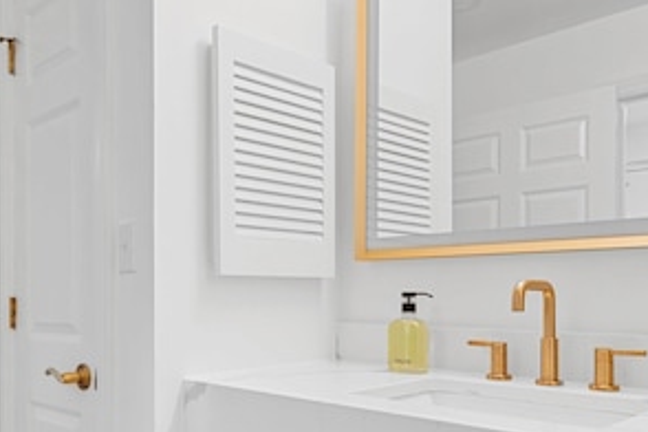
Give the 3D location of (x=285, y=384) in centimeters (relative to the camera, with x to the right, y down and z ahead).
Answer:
(-8, 34, 136)

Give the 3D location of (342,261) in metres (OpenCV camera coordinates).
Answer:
(0.04, 0.13, 1.87)

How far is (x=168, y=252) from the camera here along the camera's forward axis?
1397 mm

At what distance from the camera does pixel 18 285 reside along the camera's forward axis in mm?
1838

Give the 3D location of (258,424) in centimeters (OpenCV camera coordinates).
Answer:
(-12, 39, 125)

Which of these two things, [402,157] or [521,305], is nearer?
[521,305]

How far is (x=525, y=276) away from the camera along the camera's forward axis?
155 centimetres

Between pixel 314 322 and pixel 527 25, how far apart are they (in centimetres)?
83

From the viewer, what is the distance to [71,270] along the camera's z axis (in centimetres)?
165

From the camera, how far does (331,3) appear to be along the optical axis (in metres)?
1.92

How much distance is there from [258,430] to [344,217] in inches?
30.2

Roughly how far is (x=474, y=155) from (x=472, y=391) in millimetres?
534

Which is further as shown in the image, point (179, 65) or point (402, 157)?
point (402, 157)

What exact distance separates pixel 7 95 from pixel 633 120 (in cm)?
158

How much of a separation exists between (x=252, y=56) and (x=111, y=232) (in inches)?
19.8

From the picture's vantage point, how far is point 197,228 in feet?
4.81

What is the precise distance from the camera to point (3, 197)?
6.22 ft

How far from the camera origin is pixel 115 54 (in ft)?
4.95

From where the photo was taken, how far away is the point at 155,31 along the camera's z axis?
1.42 metres

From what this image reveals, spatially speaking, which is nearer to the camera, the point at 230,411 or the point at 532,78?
the point at 230,411

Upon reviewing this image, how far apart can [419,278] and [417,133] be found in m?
0.36
